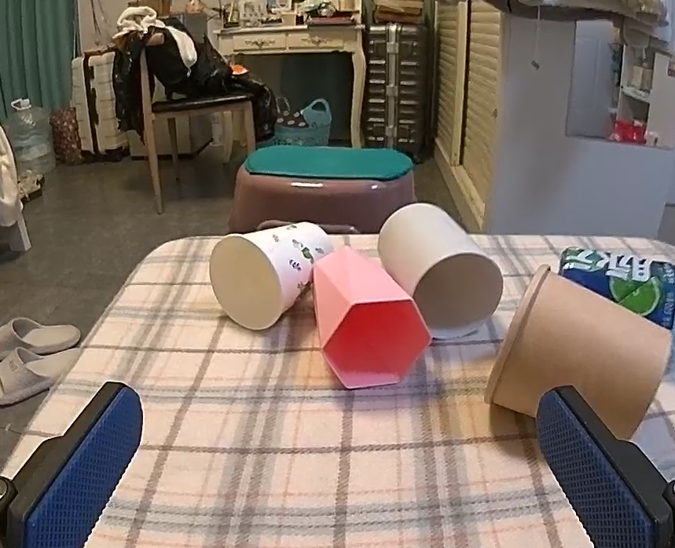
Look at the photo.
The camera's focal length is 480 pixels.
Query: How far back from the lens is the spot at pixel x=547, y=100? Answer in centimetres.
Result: roughly 115.2cm
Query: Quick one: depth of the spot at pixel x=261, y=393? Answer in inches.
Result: roughly 11.6in
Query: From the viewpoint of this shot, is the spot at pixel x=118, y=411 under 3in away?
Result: no
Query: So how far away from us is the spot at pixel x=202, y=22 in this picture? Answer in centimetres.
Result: roughly 243.0cm
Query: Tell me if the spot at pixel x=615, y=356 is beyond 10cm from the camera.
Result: yes
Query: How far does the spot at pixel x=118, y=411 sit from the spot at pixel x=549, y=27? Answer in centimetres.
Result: roughly 130.4cm
